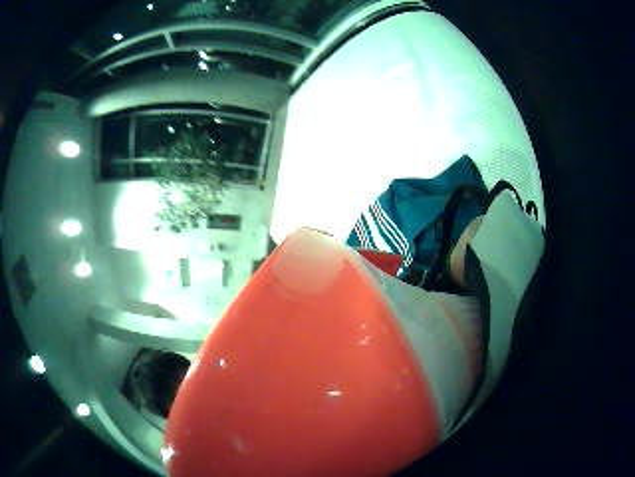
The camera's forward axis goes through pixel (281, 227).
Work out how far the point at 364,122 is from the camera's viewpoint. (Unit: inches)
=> 12
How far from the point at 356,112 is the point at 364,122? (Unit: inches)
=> 2
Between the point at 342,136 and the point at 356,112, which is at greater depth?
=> point at 342,136
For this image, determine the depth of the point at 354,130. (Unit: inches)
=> 14
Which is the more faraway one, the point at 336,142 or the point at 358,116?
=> point at 336,142
